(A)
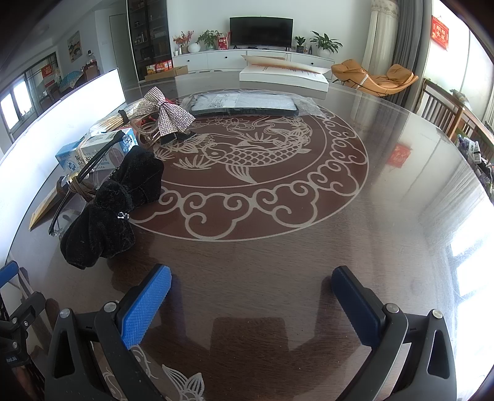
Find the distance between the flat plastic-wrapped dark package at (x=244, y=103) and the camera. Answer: About 248 mm.
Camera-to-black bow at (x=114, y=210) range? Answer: About 109 mm.
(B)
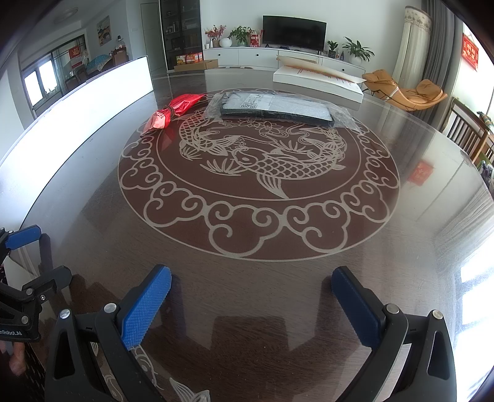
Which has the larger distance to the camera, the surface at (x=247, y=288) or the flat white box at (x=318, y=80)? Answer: The flat white box at (x=318, y=80).
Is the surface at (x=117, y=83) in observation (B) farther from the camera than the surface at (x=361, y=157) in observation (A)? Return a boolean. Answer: True
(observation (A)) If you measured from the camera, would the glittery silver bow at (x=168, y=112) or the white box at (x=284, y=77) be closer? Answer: The glittery silver bow.
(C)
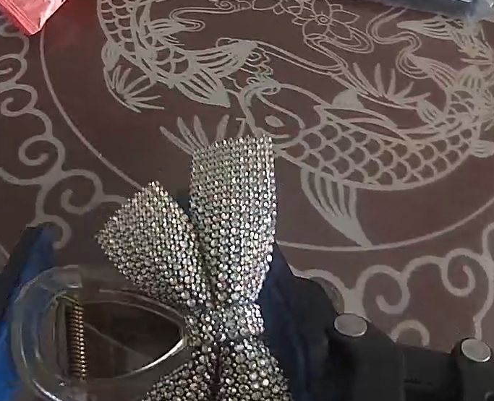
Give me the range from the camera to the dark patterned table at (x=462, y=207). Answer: About 164 mm.
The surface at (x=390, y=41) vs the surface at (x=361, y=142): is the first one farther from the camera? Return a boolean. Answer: True
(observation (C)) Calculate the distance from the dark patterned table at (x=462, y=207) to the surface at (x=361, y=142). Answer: About 50 mm.
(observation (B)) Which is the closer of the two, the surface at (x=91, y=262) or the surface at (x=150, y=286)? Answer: The surface at (x=150, y=286).
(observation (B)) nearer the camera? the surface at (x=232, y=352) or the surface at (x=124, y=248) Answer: The surface at (x=232, y=352).
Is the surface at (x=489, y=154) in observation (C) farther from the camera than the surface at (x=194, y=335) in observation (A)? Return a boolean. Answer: True
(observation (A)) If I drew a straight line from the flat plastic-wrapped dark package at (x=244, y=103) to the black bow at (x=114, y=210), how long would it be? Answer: About 227 mm.
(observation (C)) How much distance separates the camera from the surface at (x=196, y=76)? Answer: About 184 mm.
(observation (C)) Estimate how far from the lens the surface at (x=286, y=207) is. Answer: About 159 mm.
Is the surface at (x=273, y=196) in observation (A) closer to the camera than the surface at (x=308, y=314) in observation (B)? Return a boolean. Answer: False
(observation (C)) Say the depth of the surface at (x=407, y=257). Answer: About 153 mm.
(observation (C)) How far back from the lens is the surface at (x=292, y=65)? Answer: About 190 mm.
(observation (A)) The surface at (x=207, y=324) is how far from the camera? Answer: About 97 mm.
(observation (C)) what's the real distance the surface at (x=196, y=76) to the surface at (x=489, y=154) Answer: About 135 mm.
